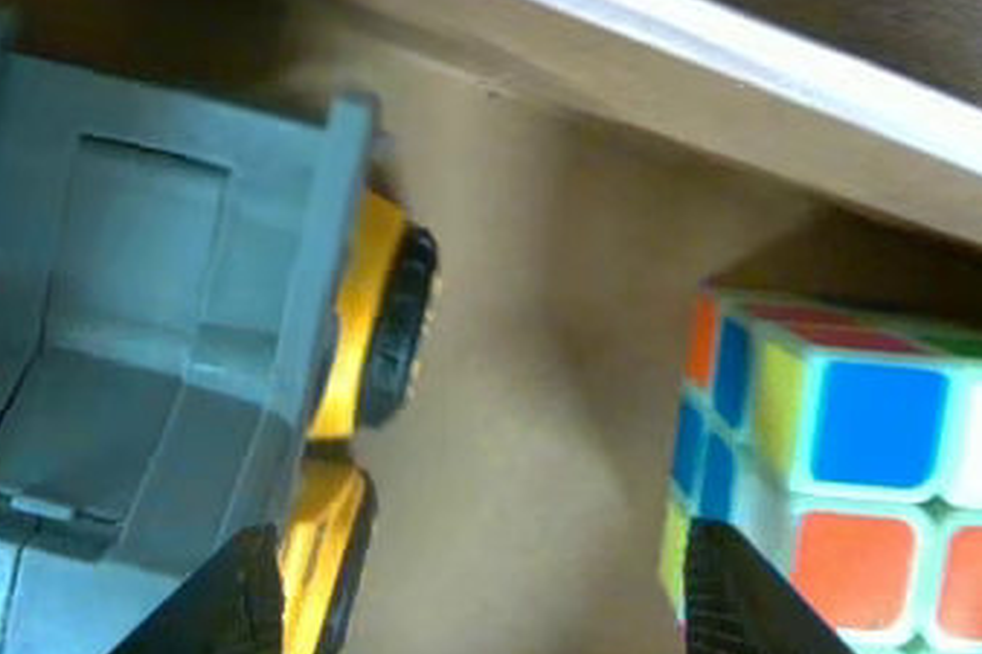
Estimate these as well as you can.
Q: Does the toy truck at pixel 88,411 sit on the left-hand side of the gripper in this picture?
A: Yes
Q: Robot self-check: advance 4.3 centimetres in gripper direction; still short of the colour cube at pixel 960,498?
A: No
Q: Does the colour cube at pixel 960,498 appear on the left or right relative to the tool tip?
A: Right
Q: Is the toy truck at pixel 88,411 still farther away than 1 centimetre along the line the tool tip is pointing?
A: Yes
